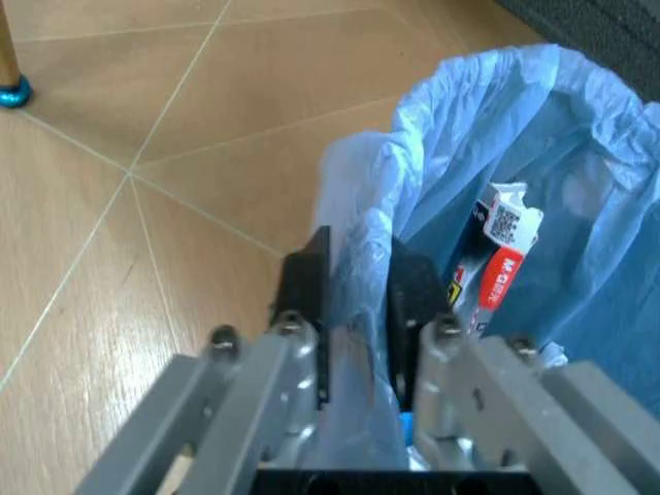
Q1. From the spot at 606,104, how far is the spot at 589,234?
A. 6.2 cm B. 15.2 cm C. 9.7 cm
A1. A

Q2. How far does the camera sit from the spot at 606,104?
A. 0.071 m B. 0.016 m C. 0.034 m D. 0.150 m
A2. D

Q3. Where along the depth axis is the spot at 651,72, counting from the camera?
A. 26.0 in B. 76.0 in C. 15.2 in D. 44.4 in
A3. A

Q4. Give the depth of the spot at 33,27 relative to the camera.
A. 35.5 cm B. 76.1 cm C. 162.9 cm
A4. A

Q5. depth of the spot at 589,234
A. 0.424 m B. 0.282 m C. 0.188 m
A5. C

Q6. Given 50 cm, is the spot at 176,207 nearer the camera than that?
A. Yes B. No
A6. A

